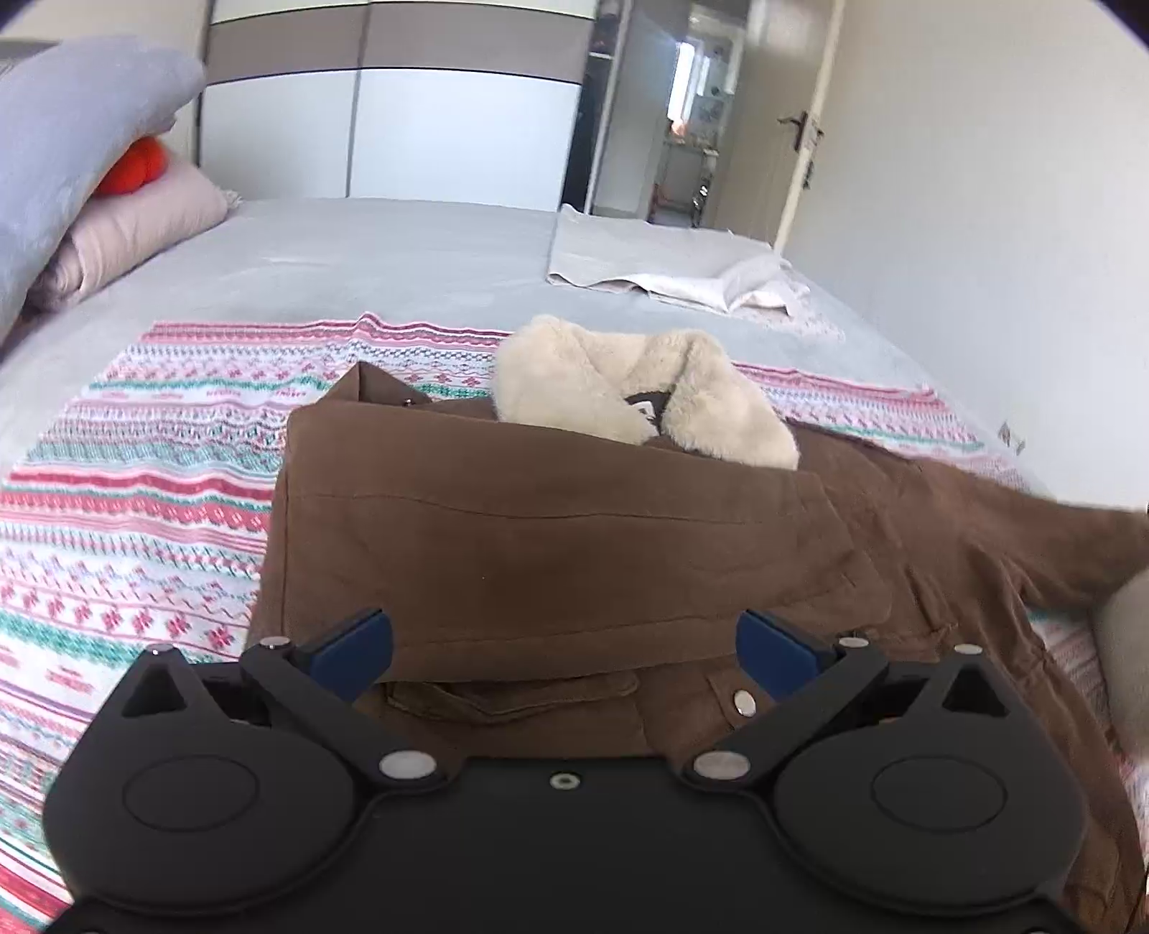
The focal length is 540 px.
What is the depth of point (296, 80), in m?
1.398
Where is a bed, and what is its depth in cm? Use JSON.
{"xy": [359, 259], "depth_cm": 75.4}
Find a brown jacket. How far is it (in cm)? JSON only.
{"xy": [546, 532], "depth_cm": 31.9}
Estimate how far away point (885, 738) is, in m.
0.059
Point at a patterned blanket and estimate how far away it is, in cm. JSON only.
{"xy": [129, 460], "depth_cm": 31.5}
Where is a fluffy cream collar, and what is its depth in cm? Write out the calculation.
Position in the image: (632, 388)
Endpoints: (496, 358), (769, 406)
Size in the image = √((769 − 496)² + (406 − 358)²) = 277 px
True size ≈ 24.2 cm
Distance from the camera = focal length × true size / size in the image = 540 × 24.2 / 277 = 47.2 cm
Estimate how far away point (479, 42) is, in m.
1.426
